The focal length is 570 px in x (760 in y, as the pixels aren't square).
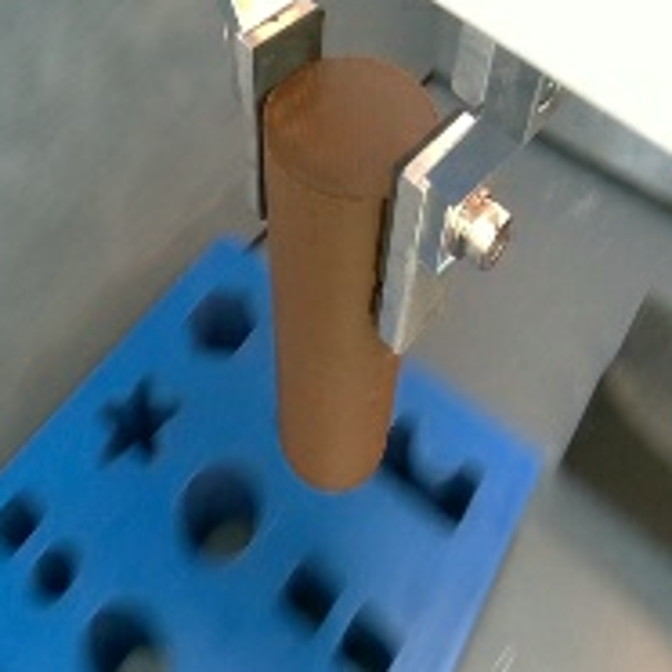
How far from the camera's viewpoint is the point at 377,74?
0.15 metres

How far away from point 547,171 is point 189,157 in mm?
306

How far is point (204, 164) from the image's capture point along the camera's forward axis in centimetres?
42.1

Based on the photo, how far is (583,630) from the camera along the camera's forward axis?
0.31 meters

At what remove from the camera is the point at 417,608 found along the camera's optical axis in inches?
10.29

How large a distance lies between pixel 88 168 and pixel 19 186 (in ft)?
0.14

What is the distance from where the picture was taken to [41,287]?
351mm

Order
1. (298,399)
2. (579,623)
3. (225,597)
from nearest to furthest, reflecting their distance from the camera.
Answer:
(298,399) → (225,597) → (579,623)

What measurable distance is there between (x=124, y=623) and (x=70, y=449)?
0.08m

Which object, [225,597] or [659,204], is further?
[659,204]

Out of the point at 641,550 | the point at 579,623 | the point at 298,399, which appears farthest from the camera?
the point at 641,550

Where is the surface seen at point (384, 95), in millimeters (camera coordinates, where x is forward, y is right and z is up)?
(142, 12, 44)

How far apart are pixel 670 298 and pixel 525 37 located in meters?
0.42

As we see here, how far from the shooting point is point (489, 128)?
113 mm

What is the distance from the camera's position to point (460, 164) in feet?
0.37

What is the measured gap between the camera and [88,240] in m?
0.37

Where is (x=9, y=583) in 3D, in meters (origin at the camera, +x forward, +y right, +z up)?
(0.261, -0.159, -0.090)

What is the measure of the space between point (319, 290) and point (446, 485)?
0.616 feet

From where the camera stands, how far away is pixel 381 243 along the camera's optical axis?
0.13 meters

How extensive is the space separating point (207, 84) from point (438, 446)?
0.877 feet

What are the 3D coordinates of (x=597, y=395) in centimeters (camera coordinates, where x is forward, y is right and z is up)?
(31.5, 14.2, -2.5)

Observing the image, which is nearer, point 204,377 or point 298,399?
point 298,399
